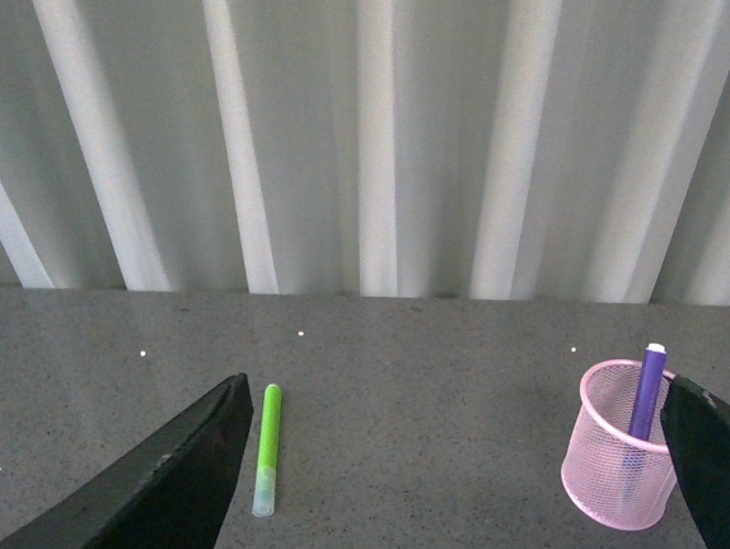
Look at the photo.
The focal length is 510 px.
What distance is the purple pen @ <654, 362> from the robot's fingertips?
My estimate: 32.9cm.

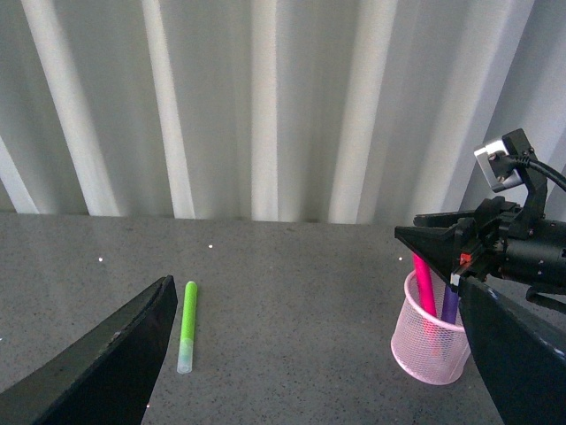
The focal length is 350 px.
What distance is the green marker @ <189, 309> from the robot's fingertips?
My estimate: 38.2cm.

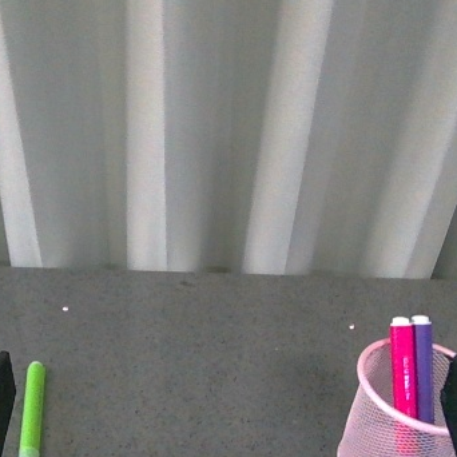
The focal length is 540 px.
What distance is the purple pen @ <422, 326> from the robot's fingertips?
My estimate: 28.7cm.

